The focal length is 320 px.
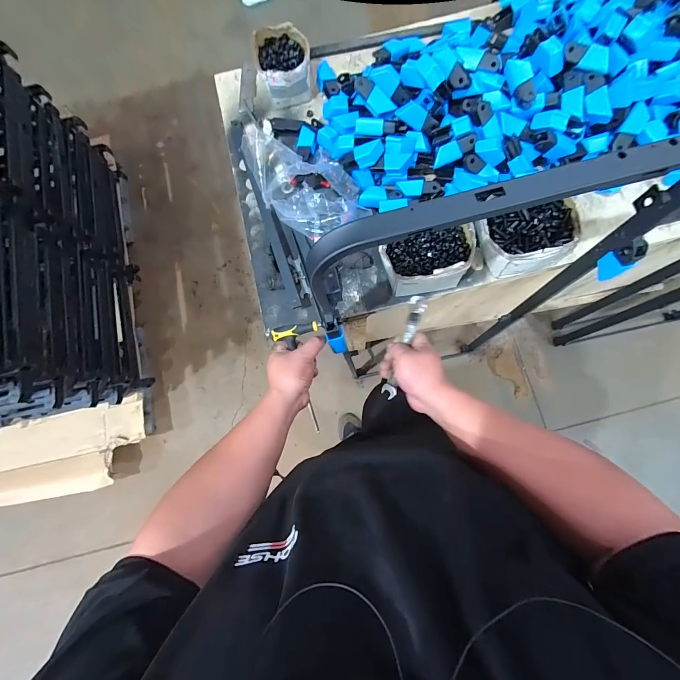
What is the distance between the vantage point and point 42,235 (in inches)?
39.94

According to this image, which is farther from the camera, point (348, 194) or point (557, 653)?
point (348, 194)

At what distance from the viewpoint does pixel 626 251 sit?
50.5cm

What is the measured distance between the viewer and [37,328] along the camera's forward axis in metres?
0.922

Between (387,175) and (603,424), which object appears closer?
(387,175)

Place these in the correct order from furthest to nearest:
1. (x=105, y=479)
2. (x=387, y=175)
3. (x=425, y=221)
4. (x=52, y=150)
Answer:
1. (x=105, y=479)
2. (x=52, y=150)
3. (x=387, y=175)
4. (x=425, y=221)

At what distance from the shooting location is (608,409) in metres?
1.387

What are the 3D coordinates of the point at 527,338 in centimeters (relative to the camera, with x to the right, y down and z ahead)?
(79.1, -0.5, 137.0)

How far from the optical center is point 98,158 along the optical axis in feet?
4.486

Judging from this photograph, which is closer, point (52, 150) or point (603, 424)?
point (52, 150)

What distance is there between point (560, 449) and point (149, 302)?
5.561 ft

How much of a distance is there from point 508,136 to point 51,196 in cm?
137.2

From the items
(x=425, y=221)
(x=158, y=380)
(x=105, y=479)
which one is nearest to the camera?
(x=425, y=221)

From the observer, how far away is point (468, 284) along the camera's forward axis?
648mm

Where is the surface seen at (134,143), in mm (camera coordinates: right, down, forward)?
(-1055, -1011, 1666)

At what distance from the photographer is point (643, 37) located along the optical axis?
628mm

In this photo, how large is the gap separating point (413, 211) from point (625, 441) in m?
1.613

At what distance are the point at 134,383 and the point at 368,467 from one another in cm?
128.8

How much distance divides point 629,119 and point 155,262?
5.791ft

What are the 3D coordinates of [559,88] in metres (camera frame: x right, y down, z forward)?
(0.425, -0.489, 0.629)

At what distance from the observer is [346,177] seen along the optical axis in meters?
0.670

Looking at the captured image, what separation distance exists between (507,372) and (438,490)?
1240 millimetres

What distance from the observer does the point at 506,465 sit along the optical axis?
0.358 m
